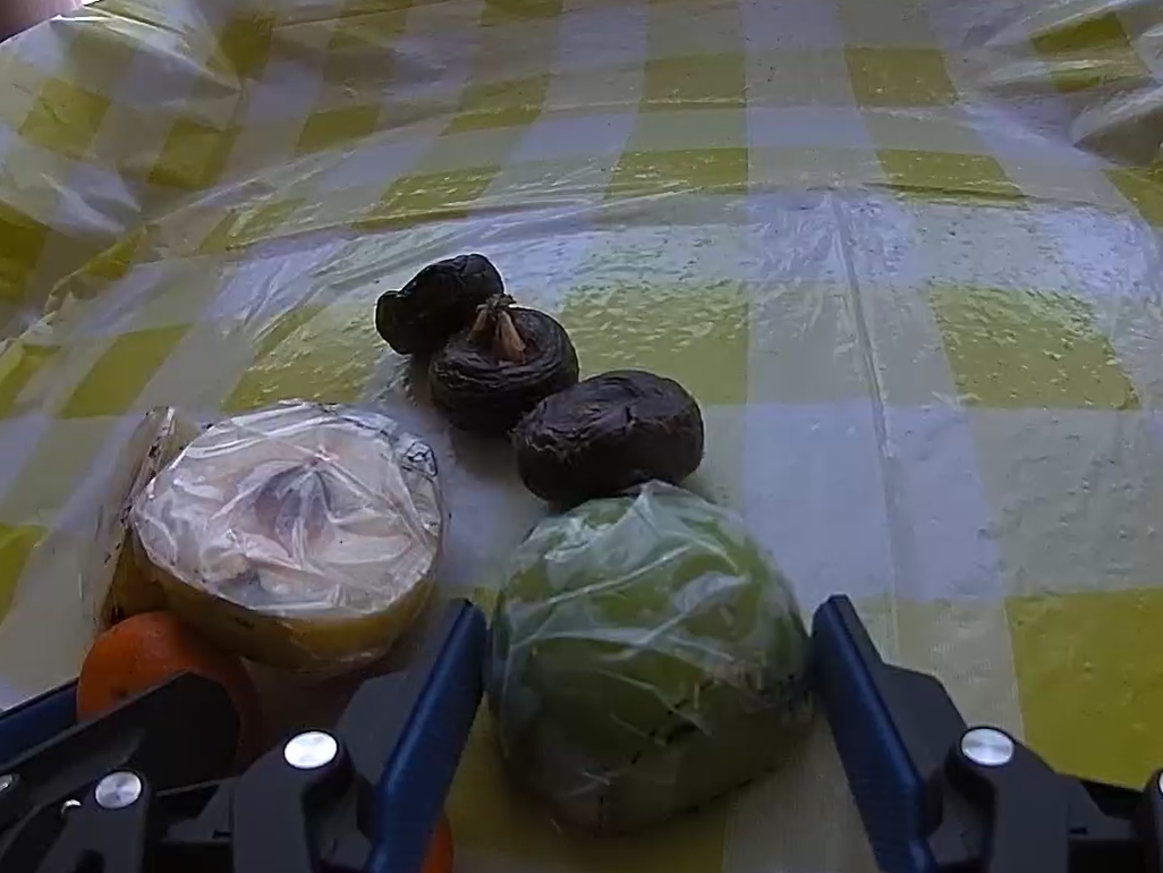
From the camera's view, which side of the green fruit near column 645, row 679 should I push, left or right, to slide it toward the orange near column 142, row 649? Right.
Which way, right or left in the image, would the green fruit near column 645, row 679 be shoved if the orange near column 142, row 649 were pushed straight into it? Right.
Which way should the yellow-and-white cloth near column 1093, row 260 be pushed to move it toward the nearest side edge of the photo, left or right? Right.
